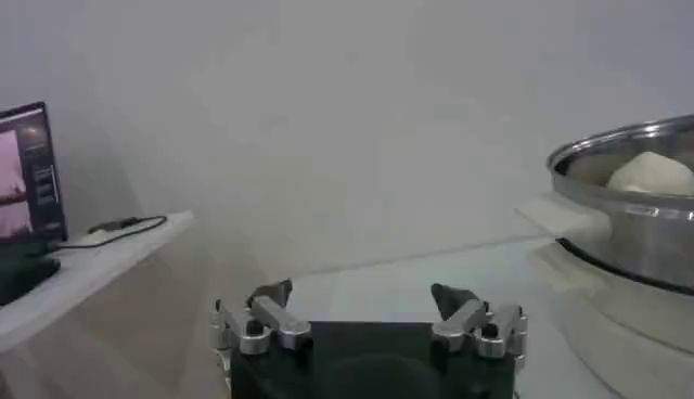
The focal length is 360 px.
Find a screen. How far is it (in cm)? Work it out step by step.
Location: (27, 195)
Endpoints: (22, 106), (34, 242)
Size in the image = √((34 − 22)² + (242 − 106)²) = 137 px
Real size ≈ 24.9 cm
Distance = focal length × real size / size in the image = 360 × 24.9 / 137 = 65.4 cm
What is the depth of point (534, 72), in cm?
58.8
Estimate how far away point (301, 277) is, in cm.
77.0
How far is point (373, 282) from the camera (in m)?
0.666
